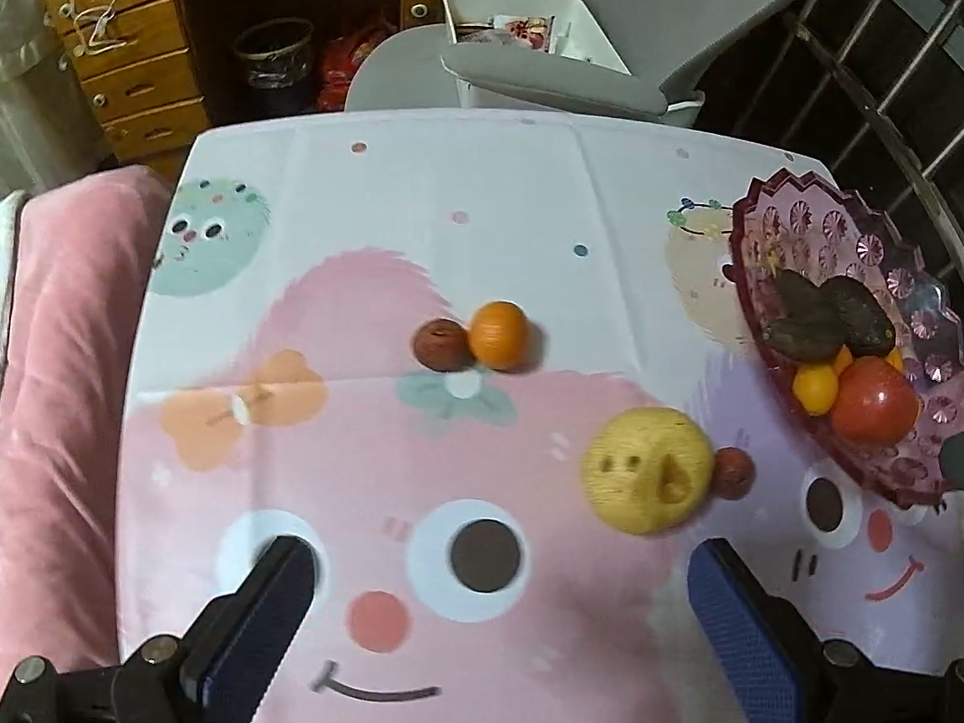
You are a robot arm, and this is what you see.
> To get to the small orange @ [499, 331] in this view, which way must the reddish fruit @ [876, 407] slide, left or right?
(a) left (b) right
(a) left
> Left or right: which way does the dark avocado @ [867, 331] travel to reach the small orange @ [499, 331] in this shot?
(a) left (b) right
(a) left
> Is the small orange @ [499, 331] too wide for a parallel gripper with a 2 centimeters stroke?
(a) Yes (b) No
(a) Yes
